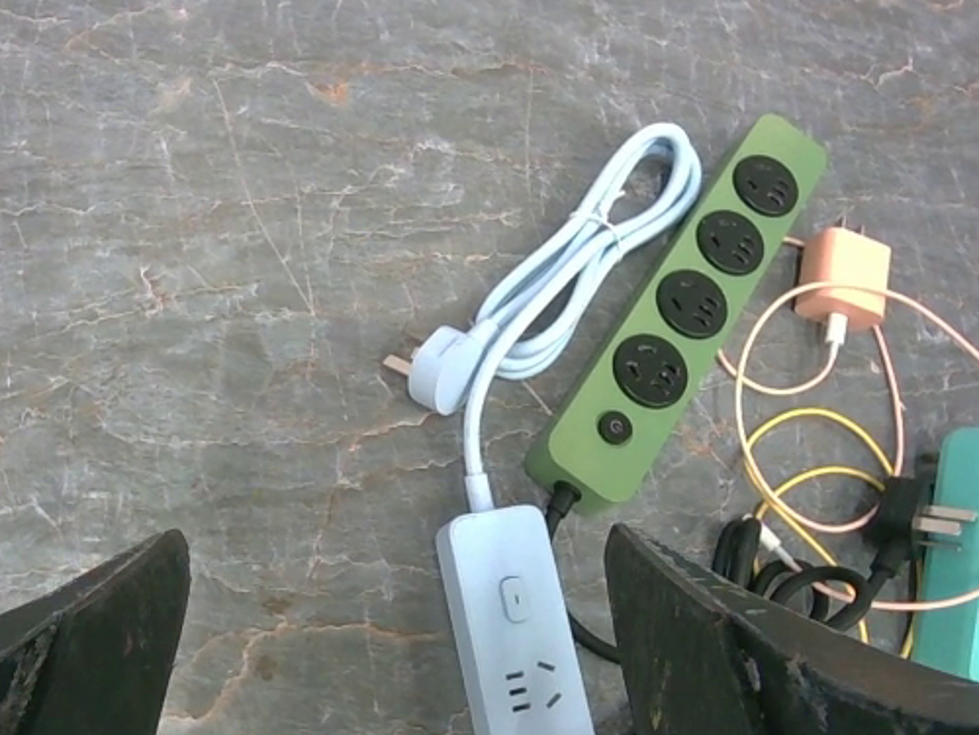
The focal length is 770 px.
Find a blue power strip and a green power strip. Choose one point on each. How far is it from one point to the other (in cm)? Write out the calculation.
Blue power strip: at (970, 641), depth ≈ 36.2 cm
Green power strip: at (600, 445), depth ≈ 34.0 cm
Offset in the image plane ≈ 20.6 cm
Depth offset = 36.2 - 34.0 = 2.2 cm
Distance = √(offset in the image plane² + depth offset²) = √(20.6² + 2.2²) = 20.7 cm
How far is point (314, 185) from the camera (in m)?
0.368
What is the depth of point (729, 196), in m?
0.394
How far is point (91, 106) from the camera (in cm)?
34.9
